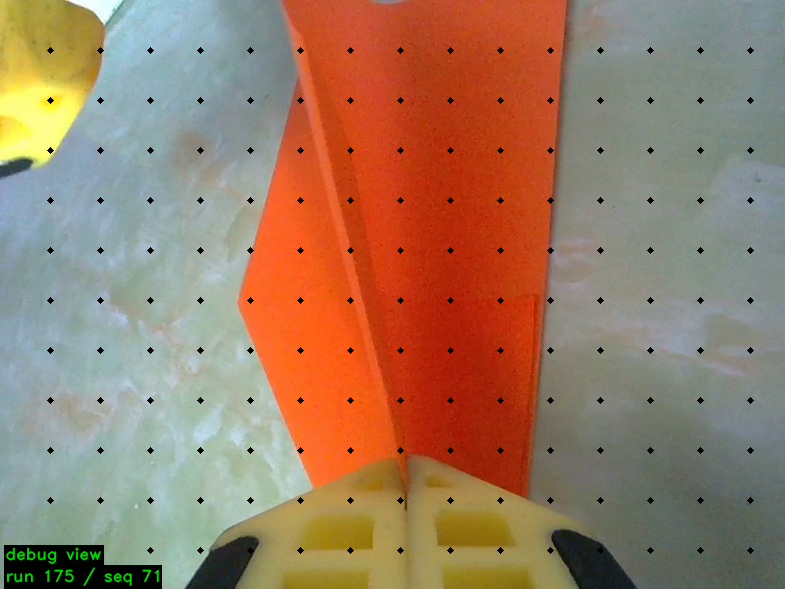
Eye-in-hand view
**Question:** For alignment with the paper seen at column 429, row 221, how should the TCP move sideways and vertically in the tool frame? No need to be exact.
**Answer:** Right by 6 millimetres, up by 40 millimetres.

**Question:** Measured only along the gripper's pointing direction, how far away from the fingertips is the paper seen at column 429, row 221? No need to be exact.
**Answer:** 43 millimetres.

